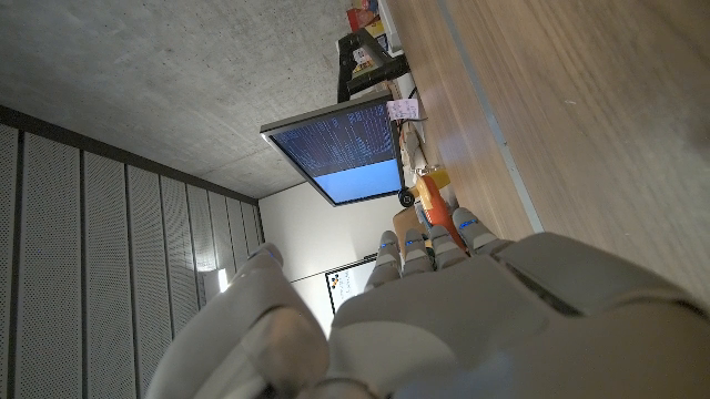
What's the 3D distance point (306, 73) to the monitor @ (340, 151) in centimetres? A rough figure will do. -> approximately 75 cm
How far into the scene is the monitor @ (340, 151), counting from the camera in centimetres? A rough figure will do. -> approximately 78 cm
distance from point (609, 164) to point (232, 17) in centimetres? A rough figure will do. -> approximately 123 cm
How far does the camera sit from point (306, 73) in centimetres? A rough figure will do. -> approximately 130 cm
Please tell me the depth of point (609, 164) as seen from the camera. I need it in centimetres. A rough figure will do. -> approximately 14 cm
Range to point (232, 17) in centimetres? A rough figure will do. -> approximately 96 cm
